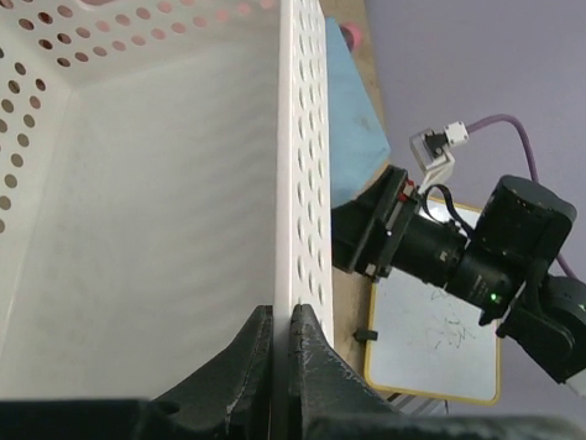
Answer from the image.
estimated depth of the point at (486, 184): 77.8 cm
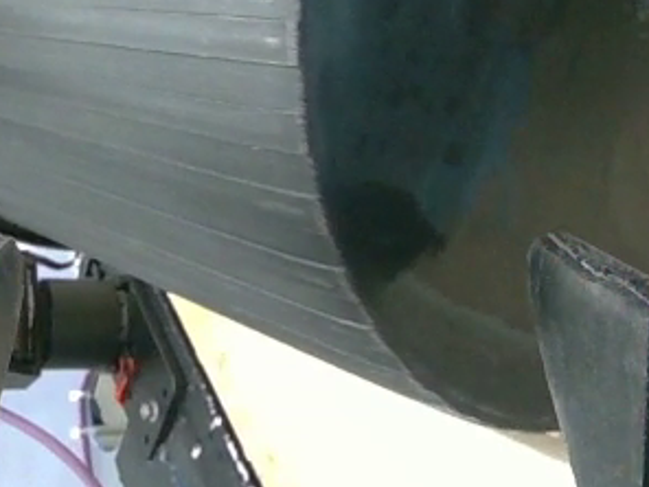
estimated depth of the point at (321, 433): 43.2 cm
